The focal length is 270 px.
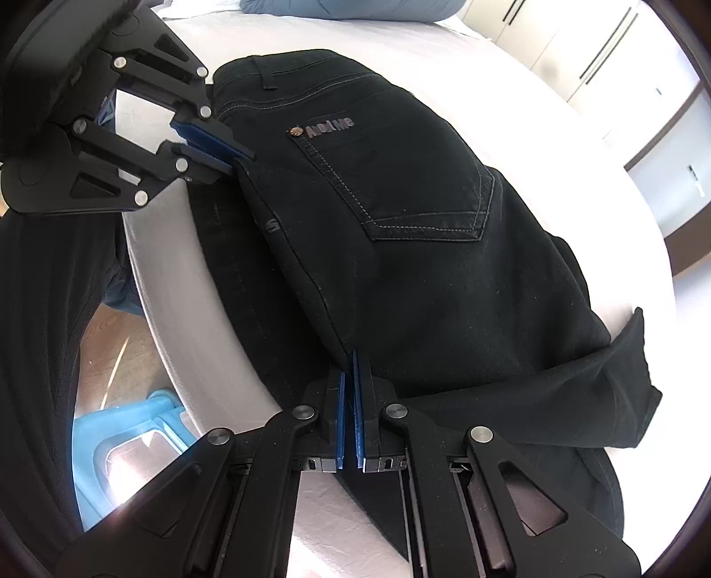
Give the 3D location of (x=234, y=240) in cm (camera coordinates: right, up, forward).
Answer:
(-7.0, 3.2, 15.1)

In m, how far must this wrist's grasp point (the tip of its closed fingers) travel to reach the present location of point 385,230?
0.082

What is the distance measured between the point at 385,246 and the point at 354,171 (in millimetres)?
58

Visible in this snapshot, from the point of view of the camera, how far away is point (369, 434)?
73mm

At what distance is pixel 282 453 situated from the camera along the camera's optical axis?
61 mm

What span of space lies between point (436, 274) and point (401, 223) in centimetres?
3.7

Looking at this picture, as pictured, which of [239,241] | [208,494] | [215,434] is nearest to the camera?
[208,494]

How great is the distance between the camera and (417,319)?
0.468ft

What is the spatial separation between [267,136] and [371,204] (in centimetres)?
9.8

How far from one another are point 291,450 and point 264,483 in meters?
0.014

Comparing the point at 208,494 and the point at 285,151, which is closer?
the point at 208,494

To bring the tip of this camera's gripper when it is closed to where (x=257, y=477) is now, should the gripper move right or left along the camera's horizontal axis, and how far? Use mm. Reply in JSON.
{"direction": "left", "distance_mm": 23}

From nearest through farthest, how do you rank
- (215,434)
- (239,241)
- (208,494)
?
(208,494), (215,434), (239,241)

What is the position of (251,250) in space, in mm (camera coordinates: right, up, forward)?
(-57, 25, 149)

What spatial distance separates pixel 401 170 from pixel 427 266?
0.075 meters

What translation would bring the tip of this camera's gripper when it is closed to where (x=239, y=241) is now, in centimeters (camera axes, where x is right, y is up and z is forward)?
(-6.7, 6.7, 2.1)

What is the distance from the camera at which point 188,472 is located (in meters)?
0.050

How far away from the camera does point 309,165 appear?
0.553 feet

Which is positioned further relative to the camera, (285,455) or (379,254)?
(379,254)

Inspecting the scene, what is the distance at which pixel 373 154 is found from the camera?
0.180 m

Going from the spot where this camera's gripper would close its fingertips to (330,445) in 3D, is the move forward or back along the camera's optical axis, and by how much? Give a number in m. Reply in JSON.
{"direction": "back", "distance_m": 0.059}

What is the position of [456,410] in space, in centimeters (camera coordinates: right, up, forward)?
(5.7, -6.4, 13.3)

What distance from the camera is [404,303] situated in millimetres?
144

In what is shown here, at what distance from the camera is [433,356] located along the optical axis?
0.140m

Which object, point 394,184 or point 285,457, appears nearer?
point 285,457

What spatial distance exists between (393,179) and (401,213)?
0.029 metres

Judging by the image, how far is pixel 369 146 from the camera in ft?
0.601
